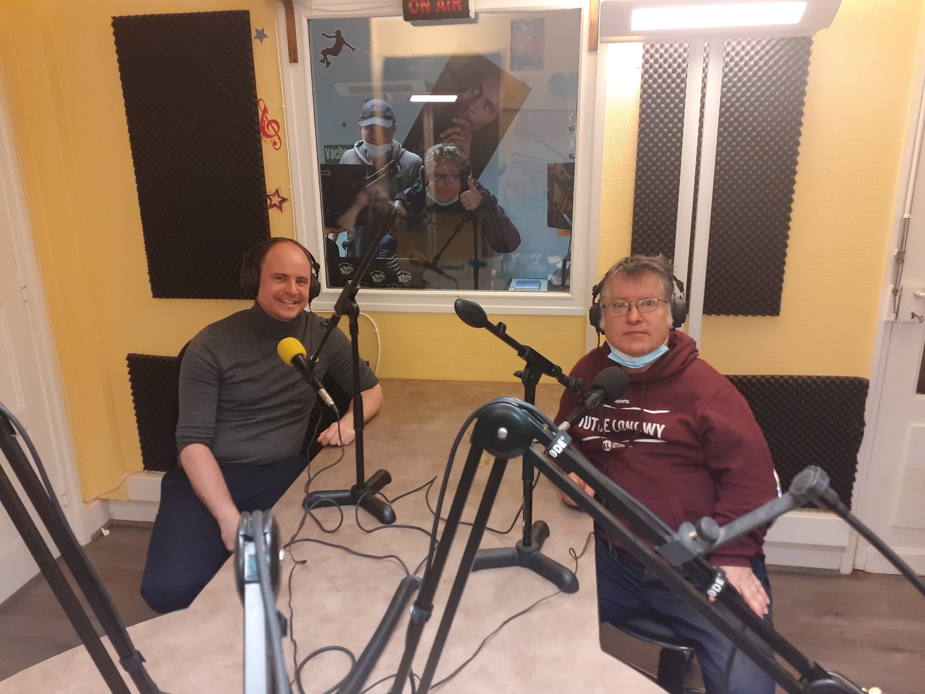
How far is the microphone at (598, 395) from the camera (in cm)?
151.0
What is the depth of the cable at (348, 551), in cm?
158.6
